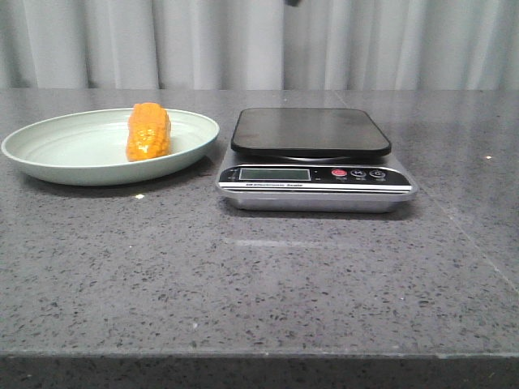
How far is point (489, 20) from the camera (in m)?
0.71
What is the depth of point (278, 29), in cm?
72.0
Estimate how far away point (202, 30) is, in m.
0.72
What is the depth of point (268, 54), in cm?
73.9
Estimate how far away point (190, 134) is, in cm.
45.9
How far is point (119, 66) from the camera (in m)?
0.75
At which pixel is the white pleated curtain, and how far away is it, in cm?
(45, 44), 73.1 cm
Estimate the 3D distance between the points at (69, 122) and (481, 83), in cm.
71.5
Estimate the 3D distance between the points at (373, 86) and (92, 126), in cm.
56.7
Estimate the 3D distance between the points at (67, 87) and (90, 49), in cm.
9.0
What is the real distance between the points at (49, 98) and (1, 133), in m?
0.13
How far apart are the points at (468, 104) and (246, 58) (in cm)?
43.8
